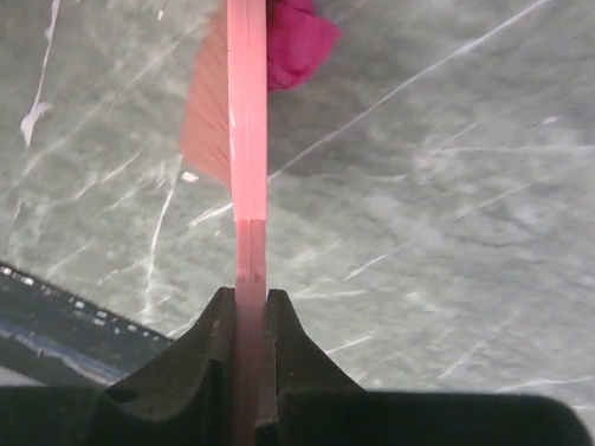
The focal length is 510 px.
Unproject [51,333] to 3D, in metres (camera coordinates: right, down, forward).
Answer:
(-0.181, 0.081, 0.367)

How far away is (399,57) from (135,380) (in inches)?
7.15

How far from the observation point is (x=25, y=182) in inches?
11.20

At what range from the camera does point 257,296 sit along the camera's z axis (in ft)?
0.41

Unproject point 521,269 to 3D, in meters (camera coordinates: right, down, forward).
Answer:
(0.119, 0.025, 0.279)

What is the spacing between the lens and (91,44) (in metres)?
0.23

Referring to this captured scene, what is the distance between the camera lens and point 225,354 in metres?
0.10

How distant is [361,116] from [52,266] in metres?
0.22

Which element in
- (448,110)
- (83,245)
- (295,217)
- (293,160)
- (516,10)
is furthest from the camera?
(83,245)

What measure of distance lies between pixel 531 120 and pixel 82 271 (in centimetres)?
27.0

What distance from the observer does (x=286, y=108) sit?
23.9 centimetres

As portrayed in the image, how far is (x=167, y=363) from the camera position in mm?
87

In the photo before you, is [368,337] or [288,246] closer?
[288,246]

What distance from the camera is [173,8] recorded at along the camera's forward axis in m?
0.22

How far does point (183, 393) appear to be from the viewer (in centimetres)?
7.1

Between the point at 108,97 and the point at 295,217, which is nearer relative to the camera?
the point at 108,97

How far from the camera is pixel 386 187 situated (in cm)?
25.8

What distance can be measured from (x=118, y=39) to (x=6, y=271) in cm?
19.3

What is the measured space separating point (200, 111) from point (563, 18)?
0.16 metres

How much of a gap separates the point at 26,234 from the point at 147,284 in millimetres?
80

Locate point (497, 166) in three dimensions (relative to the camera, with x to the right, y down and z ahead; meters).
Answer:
(0.093, -0.026, 0.244)

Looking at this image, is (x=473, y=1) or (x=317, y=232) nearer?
(x=473, y=1)

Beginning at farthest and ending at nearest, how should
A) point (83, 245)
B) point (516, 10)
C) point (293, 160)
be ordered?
point (83, 245) → point (293, 160) → point (516, 10)
